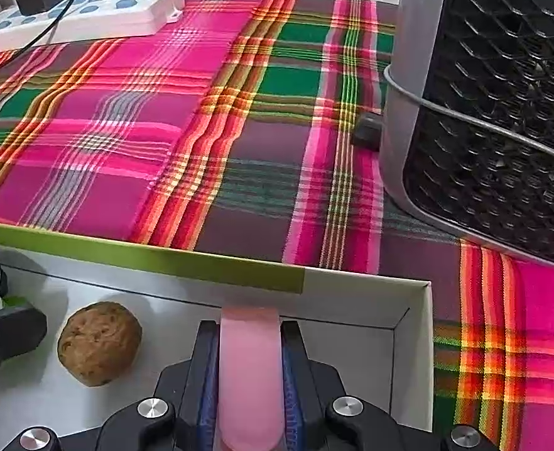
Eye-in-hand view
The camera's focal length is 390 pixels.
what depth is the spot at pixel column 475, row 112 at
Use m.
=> Depth: 0.109 meters.
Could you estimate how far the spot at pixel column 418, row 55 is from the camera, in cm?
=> The camera is 11.0 centimeters from the spot at pixel column 418, row 55.
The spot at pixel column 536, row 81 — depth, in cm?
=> It's about 9.2 centimeters away.
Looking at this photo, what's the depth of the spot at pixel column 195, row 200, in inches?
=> Its depth is about 6.7 inches.
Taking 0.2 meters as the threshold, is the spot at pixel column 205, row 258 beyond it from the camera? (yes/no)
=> no
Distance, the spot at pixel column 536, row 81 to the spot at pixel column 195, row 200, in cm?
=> roughly 14.3 centimeters
